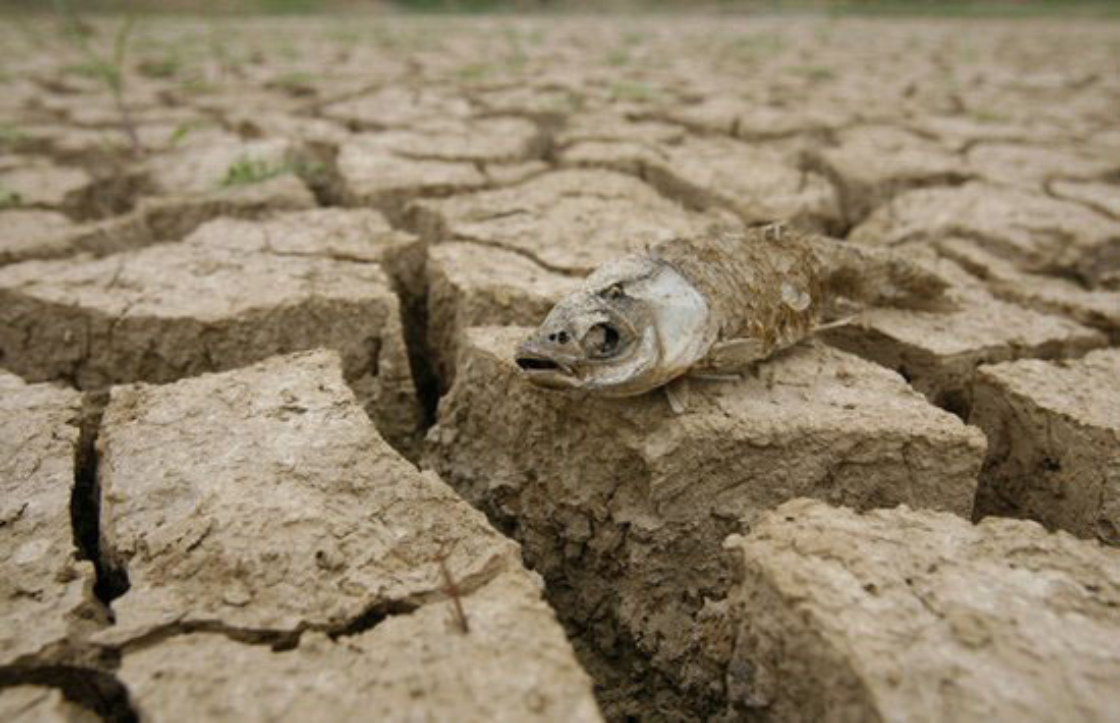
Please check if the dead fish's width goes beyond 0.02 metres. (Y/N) Y.
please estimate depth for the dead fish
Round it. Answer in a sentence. It's about 0.33 metres away.
